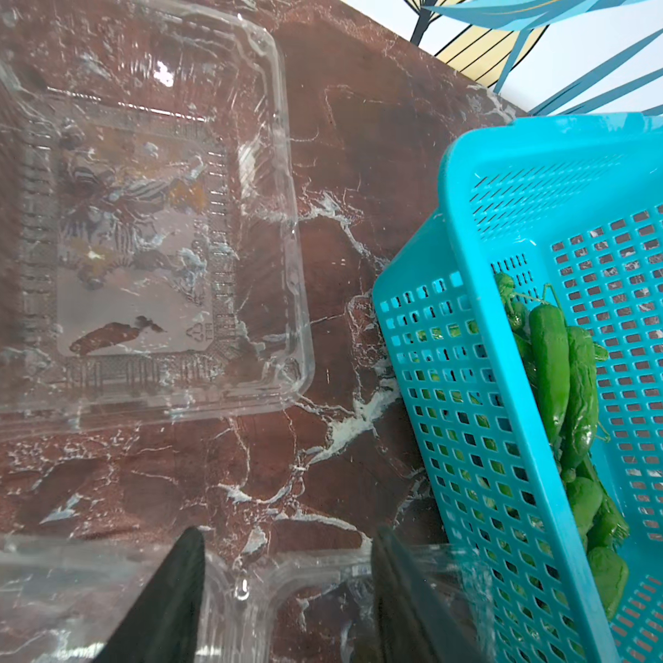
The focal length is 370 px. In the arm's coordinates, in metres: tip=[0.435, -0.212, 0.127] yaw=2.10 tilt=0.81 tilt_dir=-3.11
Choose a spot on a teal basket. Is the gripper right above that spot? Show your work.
Teal basket: pixel (579, 205)
Going straight down, the gripper lands at: (190, 481)
Offset right in the picture ~ 0.291 m
Offset up in the picture ~ 0.185 m
Picture right, in the arm's axes = (cos(yaw), sin(yaw)) = (cos(2.10), sin(2.10)) = (-0.505, 0.863)
Picture up, in the arm's axes = (-sin(yaw), cos(yaw)) = (-0.863, -0.505)
Move = offset right * picture right + offset up * picture up = 0.291 * (-0.505, 0.863) + 0.185 * (-0.863, -0.505) = (-0.307, 0.158) m
New position = tip + move = (0.435, -0.212) + (-0.307, 0.158) = (0.128, -0.054) m
Length of the move = sqrt((-0.307)**2 + 0.158**2) = 0.345 m
Lined up (within 0.02 m)? 0.345 >= 0.02, so no
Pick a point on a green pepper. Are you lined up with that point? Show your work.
Green pepper: pixel (546, 316)
Going straight down, the gripper lands at: (190, 481)
Offset right in the picture ~ 0.235 m
Offset up in the picture ~ 0.094 m
Picture right, in the arm's axes = (cos(yaw), sin(yaw)) = (cos(2.10), sin(2.10)) = (-0.505, 0.863)
Picture up, in the arm's axes = (-sin(yaw), cos(yaw)) = (-0.863, -0.505)
Move = offset right * picture right + offset up * picture up = 0.235 * (-0.505, 0.863) + 0.094 * (-0.863, -0.505) = (-0.200, 0.155) m
New position = tip + move = (0.435, -0.212) + (-0.200, 0.155) = (0.235, -0.057) m
Length of the move = sqrt((-0.200)**2 + 0.155**2) = 0.253 m
Lined up (within 0.02 m)? 0.253 >= 0.02, so no
